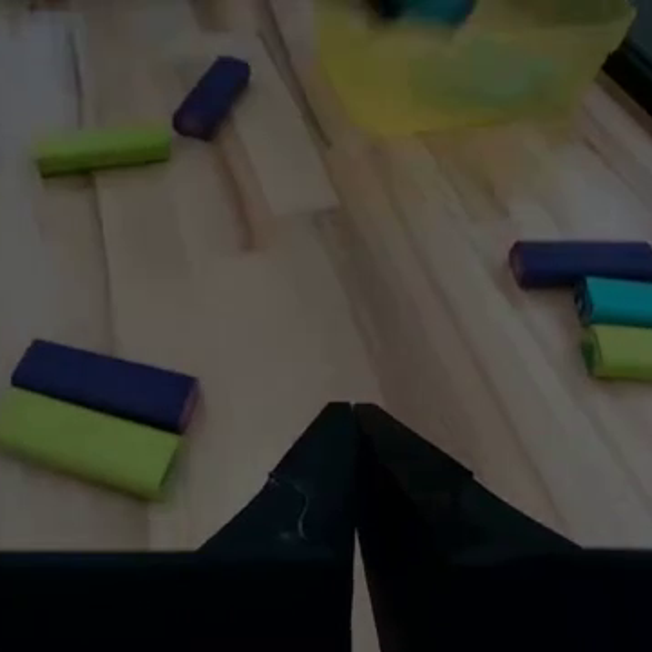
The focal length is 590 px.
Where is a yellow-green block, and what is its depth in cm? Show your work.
Position in the image: (96, 446)
Opposite edges: (72, 473), (92, 411)
Span in the image = sqrt((92 - 72)^2 + (473 - 411)^2) = 65 px
True span: about 2.5 cm
Depth = focal length * true span / span in the image = 590 * 2.5 / 65 = 22.7 cm
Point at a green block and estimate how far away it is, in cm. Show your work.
Position in the image: (113, 147)
Opposite edges: (36, 158), (171, 139)
Span in the image = sqrt((171 - 36)^2 + (158 - 139)^2) = 136 px
True span: about 7.6 cm
Depth = focal length * true span / span in the image = 590 * 7.6 / 136 = 33.0 cm
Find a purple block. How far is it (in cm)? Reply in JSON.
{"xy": [205, 109], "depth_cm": 36.6}
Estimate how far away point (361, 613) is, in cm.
21.2
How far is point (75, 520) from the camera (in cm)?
22.5
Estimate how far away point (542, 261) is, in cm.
30.6
